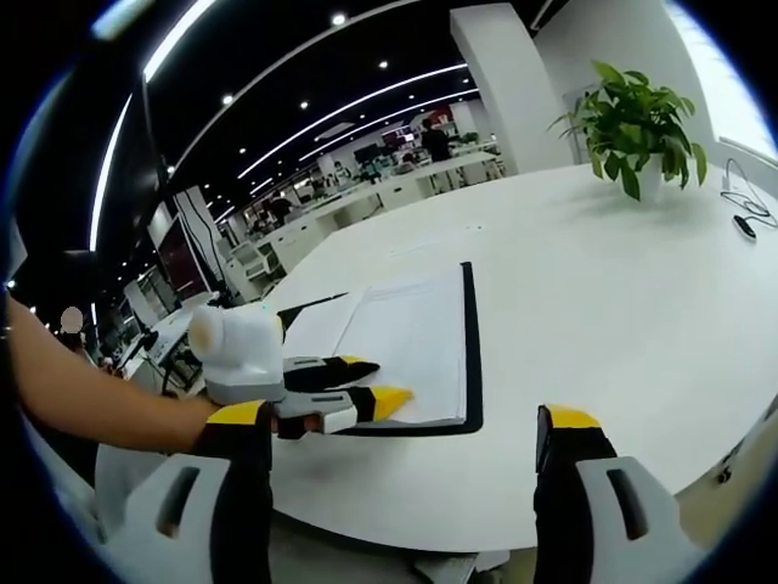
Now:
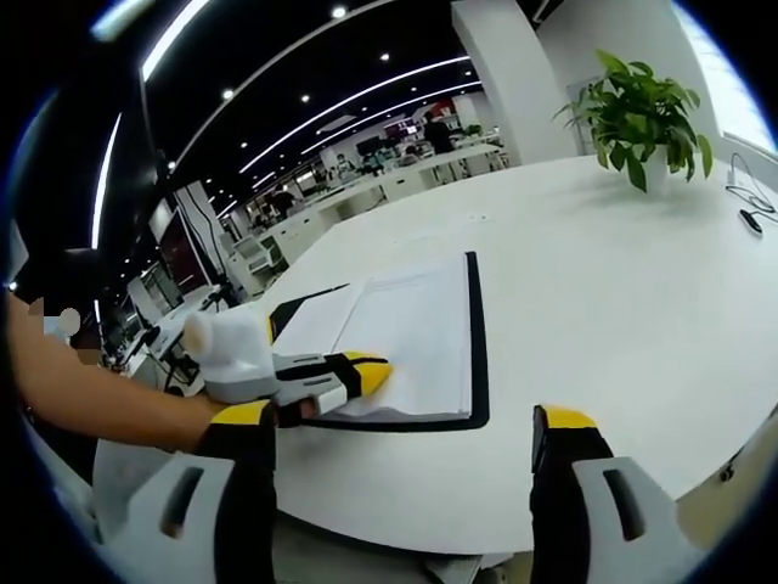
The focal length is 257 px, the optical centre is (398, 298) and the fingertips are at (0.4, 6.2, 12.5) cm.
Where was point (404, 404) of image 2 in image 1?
[403, 411]
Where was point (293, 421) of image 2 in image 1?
[295, 425]
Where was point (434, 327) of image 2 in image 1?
[431, 336]
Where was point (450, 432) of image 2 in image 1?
[445, 437]
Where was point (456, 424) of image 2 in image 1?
[451, 429]
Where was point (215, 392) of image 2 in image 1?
[218, 394]
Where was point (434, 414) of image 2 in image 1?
[432, 420]
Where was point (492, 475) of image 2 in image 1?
[489, 478]
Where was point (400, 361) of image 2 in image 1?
[398, 370]
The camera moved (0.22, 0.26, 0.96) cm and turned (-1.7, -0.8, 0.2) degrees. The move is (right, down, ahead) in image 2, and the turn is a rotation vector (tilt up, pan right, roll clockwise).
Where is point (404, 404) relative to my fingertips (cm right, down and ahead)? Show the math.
Same point in image 1: (403, 411)
Lens distortion: small
With the camera's turn undone = (403, 411) rotated by (1.7, 0.8, -0.2) degrees = (407, 402)
Parallax in x = 407 - 404 = 3 px, too small to triangulate
Depth by eye ≈ 22.3 cm
Right of the camera ≈ 0.5 cm
Down from the camera ≈ 9.8 cm
Offset = (right, down, depth) - fingertips = (0.5, 9.8, 22.3) - (0.4, 6.2, 12.5) = (0.1, 3.6, 9.8) cm
Between the fingers? no
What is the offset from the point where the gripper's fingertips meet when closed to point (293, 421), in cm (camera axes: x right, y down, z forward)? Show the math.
Same point in image 1: (295, 425)
Lens distortion: too large to triangulate
Depth by eye ≈ 19.3 cm
Right of the camera ≈ -9.2 cm
Down from the camera ≈ 10.8 cm
Offset = (right, down, depth) - fingertips = (-9.2, 10.8, 19.3) - (0.4, 6.2, 12.5) = (-9.6, 4.6, 6.8) cm
Between the fingers? no
